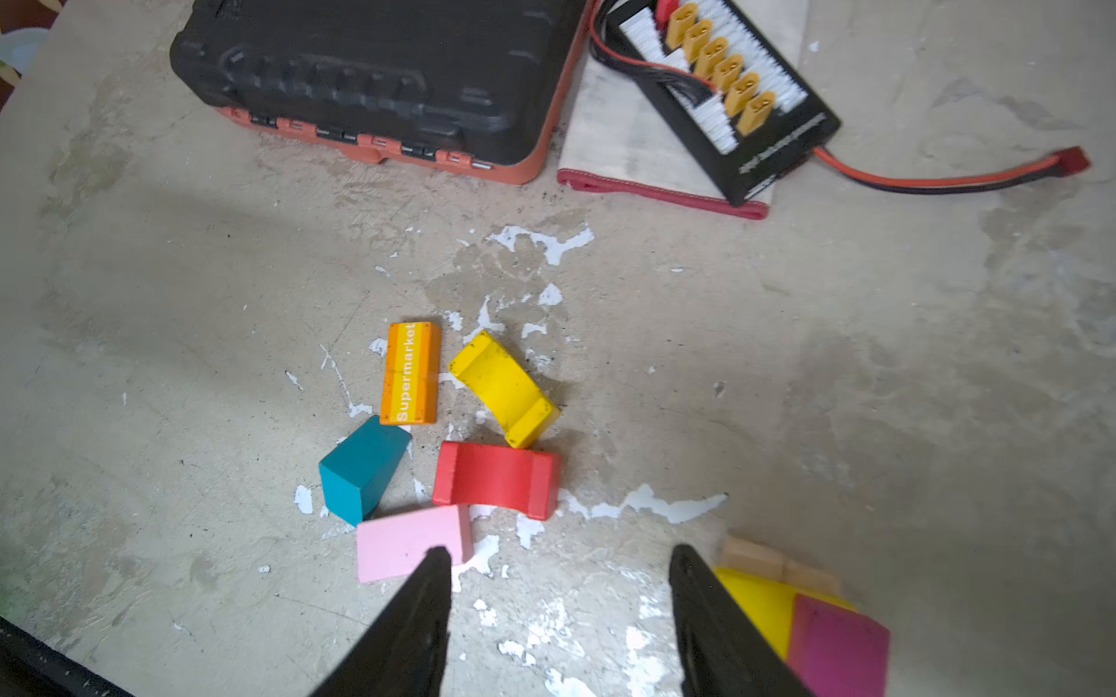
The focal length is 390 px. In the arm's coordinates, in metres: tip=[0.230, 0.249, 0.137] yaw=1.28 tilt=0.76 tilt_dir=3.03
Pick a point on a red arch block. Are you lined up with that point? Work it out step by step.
Red arch block: at (486, 475)
Spot straight below the gripper: (592, 511)
Error right in the image ≈ -0.056 m
Error up in the image ≈ 0.019 m
Image right, in the arm's axes = (cos(yaw), sin(yaw)) = (cos(1.28), sin(1.28)) = (0.287, 0.958)
Image up, in the arm's axes = (-sin(yaw), cos(yaw)) = (-0.958, 0.287)
Move = error right · image right + error up · image up = -0.056 · (0.287, 0.958) + 0.019 · (-0.958, 0.287) = (-0.034, -0.048) m
New position = tip + move = (0.230, 0.249) + (-0.034, -0.048) = (0.196, 0.201) m
Distance to move = √((-0.034)² + (-0.048)²) = 0.059 m
Lined up (within 0.02 m)? 0.059 ≥ 0.02, so no
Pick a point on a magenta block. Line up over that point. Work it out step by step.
Magenta block: at (839, 642)
Spot straight below the gripper: (592, 511)
Error right in the image ≈ 0.096 m
Error up in the image ≈ -0.039 m
Image right, in the arm's axes = (cos(yaw), sin(yaw)) = (cos(1.28), sin(1.28)) = (0.287, 0.958)
Image up, in the arm's axes = (-sin(yaw), cos(yaw)) = (-0.958, 0.287)
Move = error right · image right + error up · image up = 0.096 · (0.287, 0.958) + (-0.039) · (-0.958, 0.287) = (0.065, 0.081) m
New position = tip + move = (0.230, 0.249) + (0.065, 0.081) = (0.295, 0.330) m
Distance to move = √(0.065² + 0.081²) = 0.104 m
Lined up to begin with (within 0.02 m)? 0.104 ≥ 0.02, so no
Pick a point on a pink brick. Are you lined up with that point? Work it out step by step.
Pink brick: at (397, 538)
Spot straight below the gripper: (592, 511)
Error right in the image ≈ -0.106 m
Error up in the image ≈ -0.013 m
Image right, in the arm's axes = (cos(yaw), sin(yaw)) = (cos(1.28), sin(1.28)) = (0.287, 0.958)
Image up, in the arm's axes = (-sin(yaw), cos(yaw)) = (-0.958, 0.287)
Move = error right · image right + error up · image up = -0.106 · (0.287, 0.958) + (-0.013) · (-0.958, 0.287) = (-0.018, -0.105) m
New position = tip + move = (0.230, 0.249) + (-0.018, -0.105) = (0.212, 0.144) m
Distance to move = √((-0.018)² + (-0.105)²) = 0.107 m
Lined up (within 0.02 m)? 0.107 ≥ 0.02, so no
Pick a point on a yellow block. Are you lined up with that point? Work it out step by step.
Yellow block: at (482, 366)
Spot straight below the gripper: (592, 511)
Error right in the image ≈ -0.058 m
Error up in the image ≈ 0.074 m
Image right, in the arm's axes = (cos(yaw), sin(yaw)) = (cos(1.28), sin(1.28)) = (0.287, 0.958)
Image up, in the arm's axes = (-sin(yaw), cos(yaw)) = (-0.958, 0.287)
Move = error right · image right + error up · image up = -0.058 · (0.287, 0.958) + 0.074 · (-0.958, 0.287) = (-0.088, -0.034) m
New position = tip + move = (0.230, 0.249) + (-0.088, -0.034) = (0.142, 0.215) m
Distance to move = √((-0.088)² + (-0.034)²) = 0.094 m
Lined up (within 0.02 m)? 0.094 ≥ 0.02, so no
